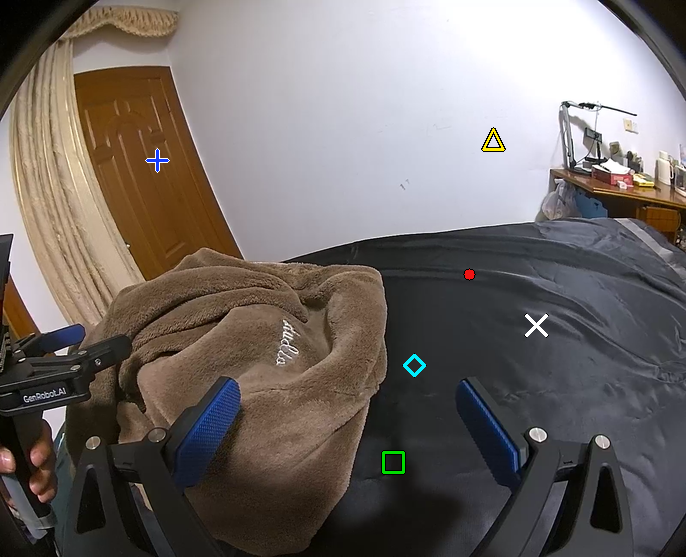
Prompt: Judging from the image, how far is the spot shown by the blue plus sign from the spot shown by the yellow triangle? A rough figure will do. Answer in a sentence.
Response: The segment joining the spot shown by the blue plus sign and the spot shown by the yellow triangle has a length of 2.00 metres.

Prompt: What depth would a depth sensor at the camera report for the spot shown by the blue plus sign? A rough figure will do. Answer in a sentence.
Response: In camera coordinates, the spot shown by the blue plus sign has a depth of 1.16 metres.

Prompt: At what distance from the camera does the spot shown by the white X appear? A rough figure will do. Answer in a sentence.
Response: Along the camera's viewing axis, the spot shown by the white X is 0.20 metres out.

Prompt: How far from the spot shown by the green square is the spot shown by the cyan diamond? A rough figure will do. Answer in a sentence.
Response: The spot shown by the cyan diamond and the spot shown by the green square sit about 0.09 metres from each other.

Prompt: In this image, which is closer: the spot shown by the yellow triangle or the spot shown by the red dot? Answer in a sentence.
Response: Of the spot shown by the yellow triangle and the spot shown by the red dot, the one in front from the camera's view is the spot shown by the red dot.

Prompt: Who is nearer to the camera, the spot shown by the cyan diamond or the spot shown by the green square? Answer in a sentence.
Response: Between the spot shown by the cyan diamond and the spot shown by the green square, the one more in the foreground is the spot shown by the green square.

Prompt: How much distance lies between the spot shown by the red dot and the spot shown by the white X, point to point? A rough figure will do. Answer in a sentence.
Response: The segment joining the spot shown by the red dot and the spot shown by the white X has a length of 0.12 metres.

